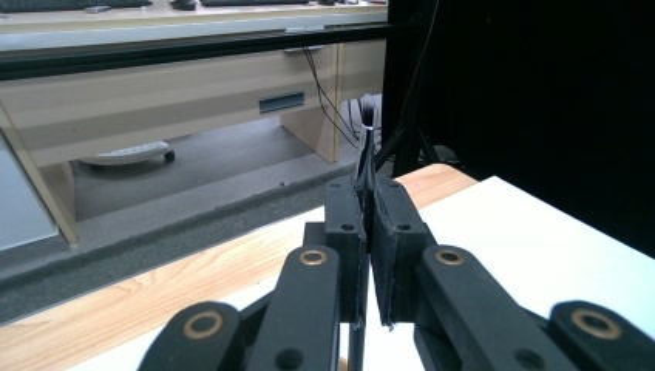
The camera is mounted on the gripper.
### Could you estimate how far the point at column 105, row 218 is from the camera? Reply in plain English.
The distance from the camera to the point at column 105, row 218 is 137.3 cm.

### The point at column 238, row 223 is how far from the camera? Reply in plain English.
From the look of it, the point at column 238, row 223 is 136.4 cm from the camera.

### Find the depth of the point at column 90, row 291. Reply in plain English.
The camera sees the point at column 90, row 291 at a depth of 108.7 cm.

### I'm trying to figure out if the point at column 550, row 44 or the point at column 583, row 228 is closer to the camera. Which? Reply in plain English.
In the depth comparison of the point at column 550, row 44 and the point at column 583, row 228, the closer one is the point at column 583, row 228.

### Guess how far the point at column 156, row 263 is from the lens. Reply in plain English.
The point at column 156, row 263 is at a depth of 118.5 cm.

### Can you tell how far the point at column 521, row 164 is from the camera? Reply in plain English.
The camera depth at the point at column 521, row 164 is 125.5 cm.

### Give the 3D distance separating the point at column 238, row 223 and the point at column 156, row 263. Reply in plain English.
The direct distance between the point at column 238, row 223 and the point at column 156, row 263 works out to 32.7 cm.

### Could you work out the distance between the point at column 90, row 291 and the point at column 105, row 218? Reply in plain English.
The distance of the point at column 90, row 291 from the point at column 105, row 218 is about 38.1 cm.

